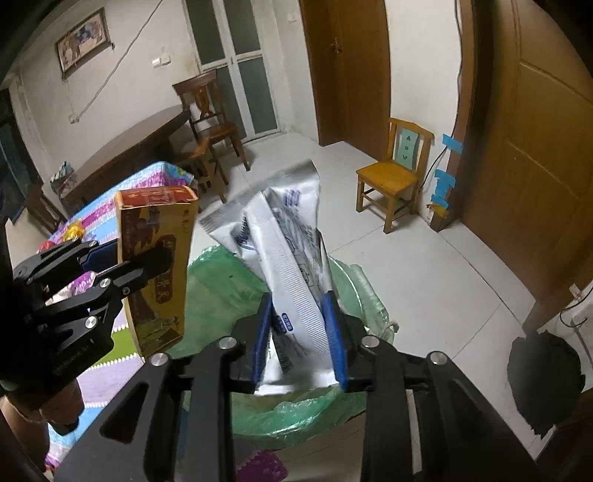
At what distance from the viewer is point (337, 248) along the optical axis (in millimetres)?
1138

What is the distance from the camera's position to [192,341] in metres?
0.247

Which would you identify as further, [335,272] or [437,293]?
[437,293]

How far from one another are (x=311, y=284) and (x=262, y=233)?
0.039 m

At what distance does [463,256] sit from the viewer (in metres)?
0.973

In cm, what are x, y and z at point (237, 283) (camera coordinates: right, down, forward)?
(-9.1, 5.6, 32.7)

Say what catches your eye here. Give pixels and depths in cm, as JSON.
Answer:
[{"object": "white wrapper", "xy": [293, 267], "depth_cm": 11.8}, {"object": "green-lined bin", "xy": [326, 404], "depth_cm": 15.6}]

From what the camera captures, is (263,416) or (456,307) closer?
(263,416)

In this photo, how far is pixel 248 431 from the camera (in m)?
0.145

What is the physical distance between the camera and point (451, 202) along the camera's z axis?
3.163ft

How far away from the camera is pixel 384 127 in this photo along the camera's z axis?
1.355 metres

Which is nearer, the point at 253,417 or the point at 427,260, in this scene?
the point at 253,417

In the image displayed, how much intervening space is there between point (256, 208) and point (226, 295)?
225 mm

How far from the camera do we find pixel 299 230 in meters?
0.130

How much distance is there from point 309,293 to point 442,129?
107.5cm

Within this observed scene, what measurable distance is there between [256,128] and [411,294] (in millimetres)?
2168

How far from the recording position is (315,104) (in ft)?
5.417

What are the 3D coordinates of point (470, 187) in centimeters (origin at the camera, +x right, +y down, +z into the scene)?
(92.2, -31.5, 93.6)
